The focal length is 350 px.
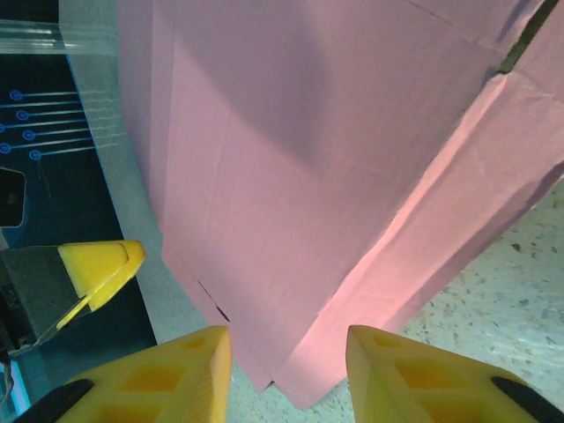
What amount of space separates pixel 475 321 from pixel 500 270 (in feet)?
0.070

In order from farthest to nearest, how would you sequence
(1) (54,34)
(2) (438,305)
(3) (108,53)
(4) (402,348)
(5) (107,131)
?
(1) (54,34) → (5) (107,131) → (3) (108,53) → (2) (438,305) → (4) (402,348)

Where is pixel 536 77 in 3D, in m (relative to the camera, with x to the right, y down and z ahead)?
(0.059, -0.032, 0.080)

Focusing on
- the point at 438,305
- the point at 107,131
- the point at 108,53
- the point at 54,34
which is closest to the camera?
the point at 438,305

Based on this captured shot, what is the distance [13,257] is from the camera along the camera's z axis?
0.677 ft

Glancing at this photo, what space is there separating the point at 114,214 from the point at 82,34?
0.316m

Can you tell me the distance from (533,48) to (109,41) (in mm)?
405

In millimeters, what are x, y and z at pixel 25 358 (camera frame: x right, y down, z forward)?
(-417, 232, 553)

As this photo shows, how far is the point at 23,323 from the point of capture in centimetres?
21.0

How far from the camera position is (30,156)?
0.599 m

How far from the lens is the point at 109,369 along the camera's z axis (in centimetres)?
6.8

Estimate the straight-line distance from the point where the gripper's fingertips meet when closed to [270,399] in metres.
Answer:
0.199

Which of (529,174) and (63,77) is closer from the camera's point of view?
(529,174)

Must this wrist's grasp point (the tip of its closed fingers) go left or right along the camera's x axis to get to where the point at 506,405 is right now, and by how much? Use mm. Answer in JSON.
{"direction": "right", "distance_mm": 35}

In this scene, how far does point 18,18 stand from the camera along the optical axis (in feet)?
1.944

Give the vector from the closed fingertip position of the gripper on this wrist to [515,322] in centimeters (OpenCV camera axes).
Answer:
(6.7, -0.3, 0.8)

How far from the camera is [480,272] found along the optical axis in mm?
105

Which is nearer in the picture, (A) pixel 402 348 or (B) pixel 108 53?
(A) pixel 402 348

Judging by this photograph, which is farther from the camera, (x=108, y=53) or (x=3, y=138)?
(x=3, y=138)

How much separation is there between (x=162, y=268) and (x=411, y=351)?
40.5 centimetres

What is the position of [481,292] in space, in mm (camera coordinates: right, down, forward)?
(62, 24, 107)

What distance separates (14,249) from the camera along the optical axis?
8.15 inches

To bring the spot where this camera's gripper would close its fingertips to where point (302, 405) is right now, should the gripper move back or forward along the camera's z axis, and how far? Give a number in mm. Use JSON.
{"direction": "forward", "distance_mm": 134}

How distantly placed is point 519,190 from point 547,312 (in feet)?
0.115

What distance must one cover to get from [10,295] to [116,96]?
273mm

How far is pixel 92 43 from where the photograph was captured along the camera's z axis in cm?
43.5

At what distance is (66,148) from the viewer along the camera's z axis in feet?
2.069
